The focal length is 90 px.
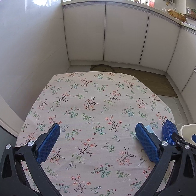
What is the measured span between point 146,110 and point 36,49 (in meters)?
0.689

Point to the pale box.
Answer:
(150, 130)

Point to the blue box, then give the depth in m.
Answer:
(168, 133), 0.204 m

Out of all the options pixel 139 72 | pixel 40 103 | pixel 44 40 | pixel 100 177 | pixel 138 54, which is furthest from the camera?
pixel 139 72

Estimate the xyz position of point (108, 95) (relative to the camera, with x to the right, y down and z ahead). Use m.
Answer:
(0.041, -0.010, 0.362)

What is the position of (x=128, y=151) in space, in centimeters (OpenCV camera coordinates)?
(8.7, 15.5, 22.6)

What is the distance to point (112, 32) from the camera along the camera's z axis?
70.2 cm

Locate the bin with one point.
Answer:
(191, 129)

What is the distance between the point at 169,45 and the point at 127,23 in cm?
51.5

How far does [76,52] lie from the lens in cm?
90.2

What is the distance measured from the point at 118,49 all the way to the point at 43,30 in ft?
2.343

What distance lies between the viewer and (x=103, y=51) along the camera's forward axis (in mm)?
872

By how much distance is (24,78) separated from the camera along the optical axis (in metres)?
0.393

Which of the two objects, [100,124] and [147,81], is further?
[147,81]

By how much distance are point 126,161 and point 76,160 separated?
0.452 feet

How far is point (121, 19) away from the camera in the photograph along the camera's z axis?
59.2 centimetres

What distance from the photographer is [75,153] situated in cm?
22.3

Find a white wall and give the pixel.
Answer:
(15, 60)

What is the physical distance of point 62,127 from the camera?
0.277m

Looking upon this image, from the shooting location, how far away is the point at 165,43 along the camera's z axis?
65.8 centimetres

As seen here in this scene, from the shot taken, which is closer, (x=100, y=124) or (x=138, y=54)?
(x=100, y=124)
